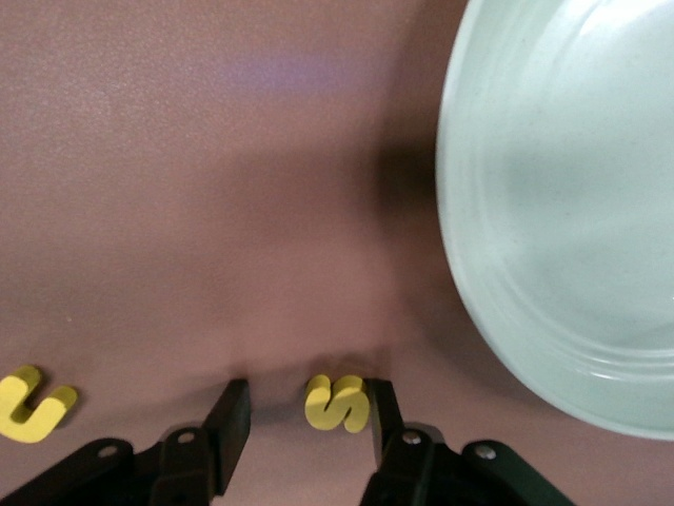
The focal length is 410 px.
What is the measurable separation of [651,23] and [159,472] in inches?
7.40

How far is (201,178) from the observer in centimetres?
13.2

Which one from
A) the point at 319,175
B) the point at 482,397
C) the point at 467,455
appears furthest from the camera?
the point at 482,397

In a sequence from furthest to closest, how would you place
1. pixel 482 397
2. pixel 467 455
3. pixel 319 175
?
pixel 482 397
pixel 319 175
pixel 467 455

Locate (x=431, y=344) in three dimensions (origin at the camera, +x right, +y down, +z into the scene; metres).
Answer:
(0.035, 0.034, 0.154)

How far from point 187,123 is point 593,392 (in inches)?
6.37

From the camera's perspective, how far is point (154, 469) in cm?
10.8

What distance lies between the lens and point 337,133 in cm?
13.0

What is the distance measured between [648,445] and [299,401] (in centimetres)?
15.1

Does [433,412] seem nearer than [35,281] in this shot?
No

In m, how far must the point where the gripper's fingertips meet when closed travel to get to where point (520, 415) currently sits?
0.085

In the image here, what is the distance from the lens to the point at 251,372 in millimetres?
152

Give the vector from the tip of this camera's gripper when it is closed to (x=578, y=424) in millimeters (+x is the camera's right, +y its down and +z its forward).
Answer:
(110, 11, 4)

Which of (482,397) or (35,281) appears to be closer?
(35,281)

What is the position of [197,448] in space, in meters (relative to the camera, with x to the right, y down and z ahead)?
(-0.039, 0.053, 0.111)

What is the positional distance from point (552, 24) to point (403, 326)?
107 mm

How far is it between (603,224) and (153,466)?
0.160m

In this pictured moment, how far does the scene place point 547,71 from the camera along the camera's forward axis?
124 mm

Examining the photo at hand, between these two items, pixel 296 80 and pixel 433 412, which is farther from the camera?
pixel 433 412

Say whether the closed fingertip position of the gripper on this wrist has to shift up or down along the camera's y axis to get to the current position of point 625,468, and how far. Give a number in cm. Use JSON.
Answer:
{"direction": "down", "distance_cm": 3.3}

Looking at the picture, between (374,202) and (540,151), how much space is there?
0.056m

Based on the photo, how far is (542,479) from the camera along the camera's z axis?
0.318 ft

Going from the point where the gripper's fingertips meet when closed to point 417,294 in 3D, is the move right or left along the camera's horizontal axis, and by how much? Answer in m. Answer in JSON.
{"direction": "right", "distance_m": 0.039}

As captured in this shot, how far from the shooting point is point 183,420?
0.156m

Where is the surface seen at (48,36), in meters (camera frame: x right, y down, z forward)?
(-0.085, -0.064, 0.118)

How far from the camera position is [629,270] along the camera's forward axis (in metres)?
0.144

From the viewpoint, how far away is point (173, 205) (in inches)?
5.25
